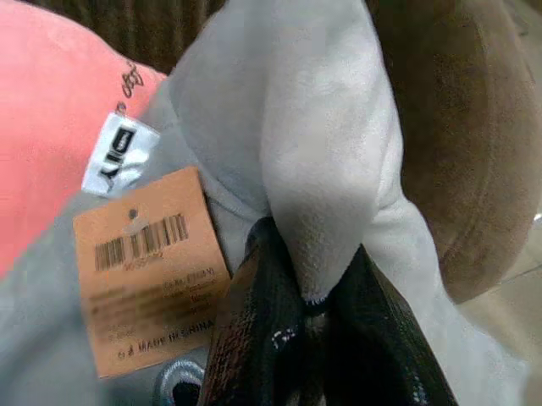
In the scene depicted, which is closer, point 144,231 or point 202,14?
point 144,231

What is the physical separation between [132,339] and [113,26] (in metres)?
0.48

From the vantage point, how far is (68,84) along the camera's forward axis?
378mm

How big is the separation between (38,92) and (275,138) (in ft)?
1.25

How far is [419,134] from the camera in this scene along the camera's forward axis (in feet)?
1.27

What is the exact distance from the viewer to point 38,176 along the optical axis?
338mm

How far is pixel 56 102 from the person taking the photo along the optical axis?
364 mm

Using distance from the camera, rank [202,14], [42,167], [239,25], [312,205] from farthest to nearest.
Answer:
[202,14], [42,167], [239,25], [312,205]

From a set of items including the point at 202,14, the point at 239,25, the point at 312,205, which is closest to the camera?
the point at 312,205

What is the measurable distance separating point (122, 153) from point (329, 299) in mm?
92

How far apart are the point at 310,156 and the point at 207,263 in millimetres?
53

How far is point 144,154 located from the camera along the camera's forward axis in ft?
0.41

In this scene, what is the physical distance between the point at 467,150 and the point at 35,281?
39.1 cm

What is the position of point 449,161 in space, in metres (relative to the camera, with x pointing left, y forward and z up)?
(-0.197, 0.370, 0.041)

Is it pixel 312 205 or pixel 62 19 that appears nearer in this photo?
pixel 312 205

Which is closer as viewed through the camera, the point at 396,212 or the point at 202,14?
the point at 396,212

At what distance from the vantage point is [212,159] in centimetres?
11.3

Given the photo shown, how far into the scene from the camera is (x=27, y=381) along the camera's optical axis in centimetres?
10.6

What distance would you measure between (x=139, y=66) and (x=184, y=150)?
42.7 cm

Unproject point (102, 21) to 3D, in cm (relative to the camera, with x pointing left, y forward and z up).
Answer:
(22.1, 45.7, 23.7)

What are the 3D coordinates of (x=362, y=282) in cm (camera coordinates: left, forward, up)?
(-1.8, 6.4, -1.6)

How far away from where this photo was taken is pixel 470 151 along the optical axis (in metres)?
0.36

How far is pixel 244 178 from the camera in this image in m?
0.10
